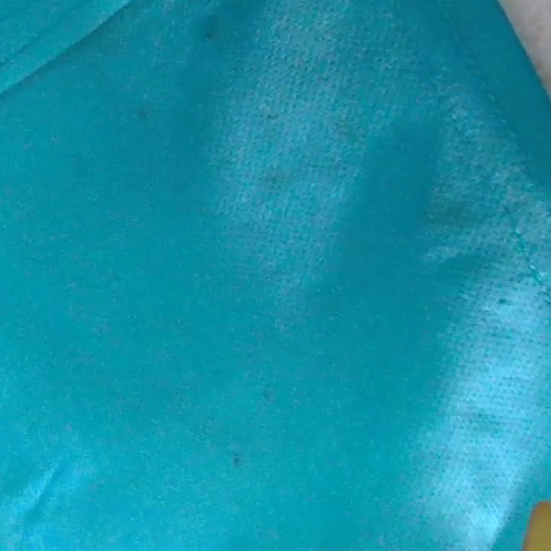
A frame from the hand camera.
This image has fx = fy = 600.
What's the horizontal offset of the teal cloth at 198,255 from the tool tip in this view? Reply in plain English.
1.5 cm to the left or so.
Relative to the claw's center line in the wrist camera, how far up or down is the teal cloth at 198,255? Reply in plain English.
Nudge it 1.4 cm up.
how far forward must the claw go to be level with the teal cloth at 198,255
Reply in plain English.
8.3 cm or so.
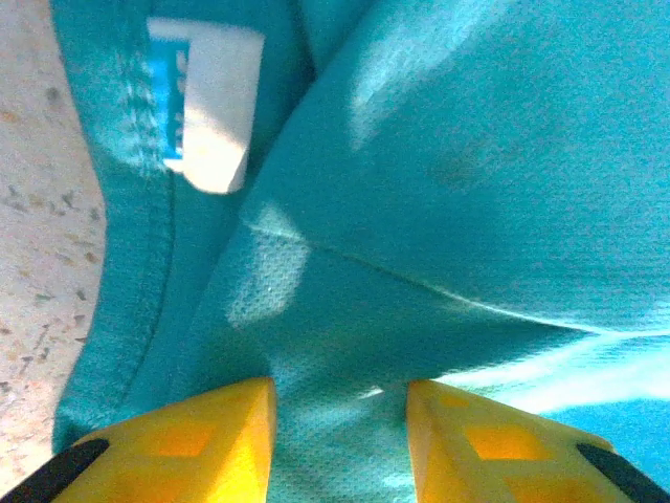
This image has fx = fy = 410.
What's the horizontal offset of the teal cloth at 447,217 from the tool tip in this view? Reply in plain English.
2.1 cm to the right or so.
Relative to the claw's center line in the wrist camera, how far up or down is the teal cloth at 447,217? Reply in plain English.
Nudge it 4.2 cm up.
how far forward must the claw go to be level with the teal cloth at 447,217
Reply in plain English.
0.8 cm or so.
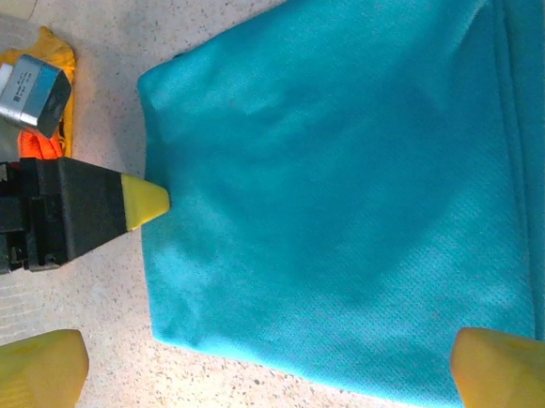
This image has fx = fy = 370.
What's the horizontal offset of the teal cloth at 346,149 from the tool tip in this view? Reply in plain English.
3.7 cm to the right or so.
Relative to the claw's center line in the wrist camera, how far up or down is the teal cloth at 346,149? Reply in plain English.
Nudge it 2.2 cm up.
how far forward must the claw go to be level with the teal cloth at 346,149
Reply in plain English.
10.0 cm or so.
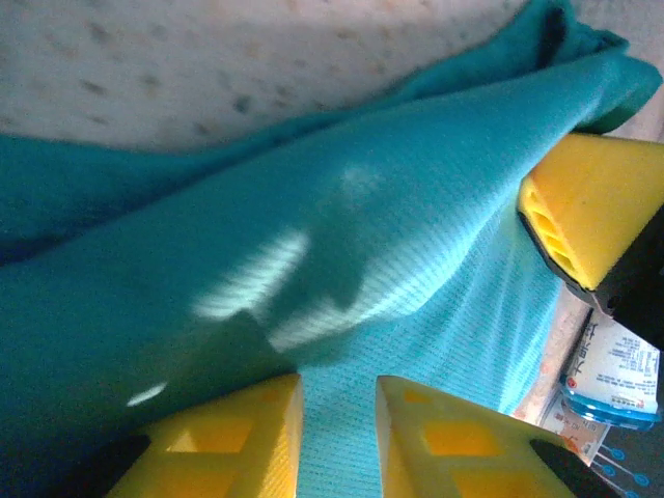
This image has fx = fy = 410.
What's the horizontal offset of the teal cloth at 358,249 from the tool tip in this view? Reply in plain English.
0.4 cm to the right or so.
Relative to the claw's center line in the wrist camera, how far up or down is the teal cloth at 358,249? Reply in plain English.
Nudge it 3.8 cm up.
